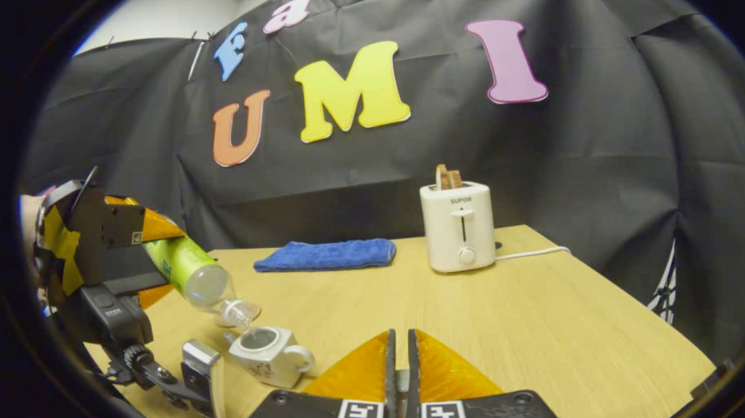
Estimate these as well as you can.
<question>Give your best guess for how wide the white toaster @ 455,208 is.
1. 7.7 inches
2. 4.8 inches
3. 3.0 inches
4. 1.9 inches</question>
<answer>2</answer>
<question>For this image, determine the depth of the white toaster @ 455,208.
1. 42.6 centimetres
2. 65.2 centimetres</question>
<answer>1</answer>
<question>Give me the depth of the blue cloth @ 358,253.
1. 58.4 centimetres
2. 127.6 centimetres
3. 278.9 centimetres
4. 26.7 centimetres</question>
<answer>1</answer>
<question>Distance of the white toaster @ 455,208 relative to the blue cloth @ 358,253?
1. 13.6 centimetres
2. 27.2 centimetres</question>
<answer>2</answer>
